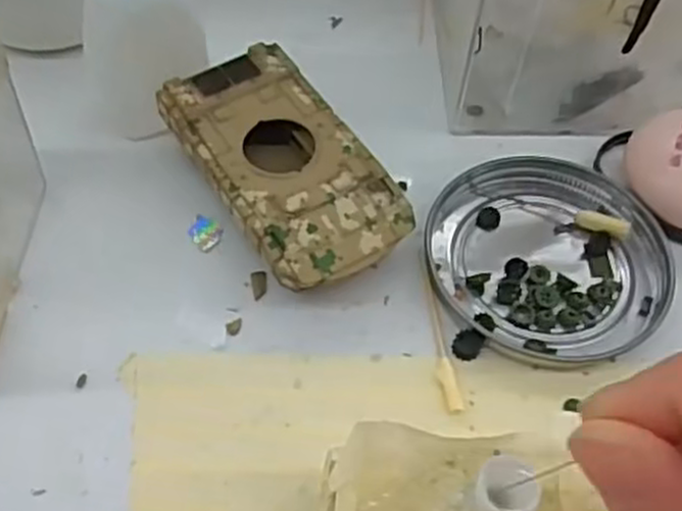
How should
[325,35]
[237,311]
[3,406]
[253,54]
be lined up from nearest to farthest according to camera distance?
[3,406] → [237,311] → [253,54] → [325,35]

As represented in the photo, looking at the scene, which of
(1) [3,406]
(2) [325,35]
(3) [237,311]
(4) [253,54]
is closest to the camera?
(1) [3,406]

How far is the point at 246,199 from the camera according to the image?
25.6 cm

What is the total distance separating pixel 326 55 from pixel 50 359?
16.9cm

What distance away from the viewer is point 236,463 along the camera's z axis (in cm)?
23.1

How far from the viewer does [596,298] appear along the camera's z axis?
10.60 inches

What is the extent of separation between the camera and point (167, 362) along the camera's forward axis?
0.248 metres

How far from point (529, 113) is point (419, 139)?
0.043 metres

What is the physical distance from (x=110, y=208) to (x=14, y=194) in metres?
0.034

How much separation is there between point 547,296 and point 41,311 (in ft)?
0.543

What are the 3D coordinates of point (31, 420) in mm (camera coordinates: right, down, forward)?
(-93, 50, 235)

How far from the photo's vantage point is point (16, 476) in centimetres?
22.7

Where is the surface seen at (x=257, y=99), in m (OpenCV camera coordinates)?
(-0.030, -0.055, 0.281)

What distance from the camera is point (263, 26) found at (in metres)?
0.334

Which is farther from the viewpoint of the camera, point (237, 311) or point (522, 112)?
point (522, 112)

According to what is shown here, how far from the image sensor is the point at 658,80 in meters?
0.313

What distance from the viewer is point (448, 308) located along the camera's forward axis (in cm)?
26.2

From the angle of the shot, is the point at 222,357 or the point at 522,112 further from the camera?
the point at 522,112

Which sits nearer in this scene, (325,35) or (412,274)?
(412,274)

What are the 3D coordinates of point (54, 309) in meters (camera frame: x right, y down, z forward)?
(-0.094, 0.018, 0.256)

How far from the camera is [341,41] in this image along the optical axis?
0.338 meters

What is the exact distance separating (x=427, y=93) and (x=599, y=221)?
0.088 metres

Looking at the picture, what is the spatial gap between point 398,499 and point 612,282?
12.1cm
